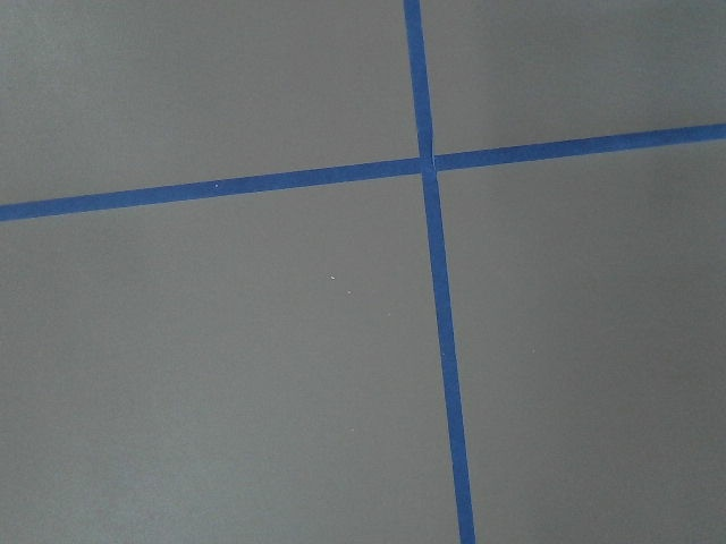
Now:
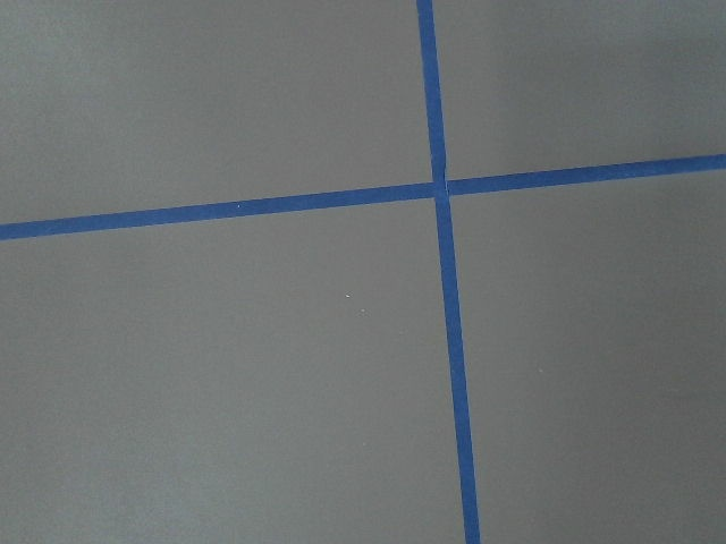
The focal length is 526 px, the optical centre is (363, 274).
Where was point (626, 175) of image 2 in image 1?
[619, 146]
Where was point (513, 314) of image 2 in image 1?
[504, 293]
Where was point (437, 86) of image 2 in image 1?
[422, 57]
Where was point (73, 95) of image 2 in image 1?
[40, 72]
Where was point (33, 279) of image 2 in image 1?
[4, 266]
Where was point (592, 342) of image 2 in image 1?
[586, 321]
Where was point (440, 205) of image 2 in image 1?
[427, 181]
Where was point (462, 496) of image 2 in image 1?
[454, 481]
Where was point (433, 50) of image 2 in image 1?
[418, 18]
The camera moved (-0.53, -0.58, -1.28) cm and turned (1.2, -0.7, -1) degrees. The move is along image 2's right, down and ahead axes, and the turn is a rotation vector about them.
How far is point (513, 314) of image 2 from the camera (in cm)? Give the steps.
Same point in image 1: (504, 293)
Lens distortion: small
With the camera's turn undone = (504, 293) rotated by (-1.2, 0.7, 1) degrees = (511, 307)
Disparity in y = 307 - 314 = -7 px, too small to triangulate
Estimated depth ~ 35.2 cm
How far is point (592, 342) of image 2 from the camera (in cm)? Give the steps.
Same point in image 1: (586, 321)
Lens distortion: small
With the camera's turn undone = (586, 321) rotated by (-1.2, 0.7, 1) degrees = (593, 336)
Disparity in y = 336 - 342 = -6 px, too small to triangulate
Estimated depth ~ 35.2 cm
